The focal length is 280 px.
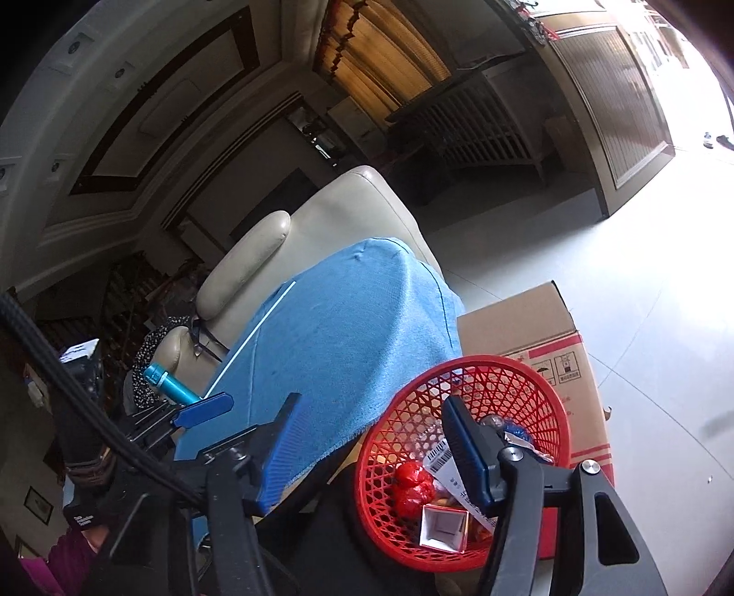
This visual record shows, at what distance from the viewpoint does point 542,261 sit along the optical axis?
1082 mm

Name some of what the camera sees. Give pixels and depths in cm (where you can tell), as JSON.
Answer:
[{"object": "crumpled red wrapper", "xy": [413, 488]}, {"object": "small open white box", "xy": [444, 527], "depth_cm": 21.3}]

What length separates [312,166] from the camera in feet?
13.722

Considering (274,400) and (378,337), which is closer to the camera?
(378,337)

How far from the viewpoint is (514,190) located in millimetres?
1621

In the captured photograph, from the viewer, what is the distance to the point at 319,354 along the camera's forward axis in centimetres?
47.4

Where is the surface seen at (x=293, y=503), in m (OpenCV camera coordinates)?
(-0.089, 0.211, 0.271)

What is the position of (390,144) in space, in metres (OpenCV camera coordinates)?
(0.302, -2.699, 3.666)

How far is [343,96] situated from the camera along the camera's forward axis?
366.4 cm

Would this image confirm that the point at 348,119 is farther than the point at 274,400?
Yes

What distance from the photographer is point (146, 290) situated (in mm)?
3419

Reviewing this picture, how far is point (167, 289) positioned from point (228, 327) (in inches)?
109.35

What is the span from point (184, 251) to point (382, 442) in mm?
5218

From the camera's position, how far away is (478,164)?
6.282 feet

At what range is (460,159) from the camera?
6.779 ft

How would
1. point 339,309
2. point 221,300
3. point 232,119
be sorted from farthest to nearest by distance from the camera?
point 232,119 → point 221,300 → point 339,309

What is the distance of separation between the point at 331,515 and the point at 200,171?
16.948 ft

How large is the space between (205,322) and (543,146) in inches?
83.27
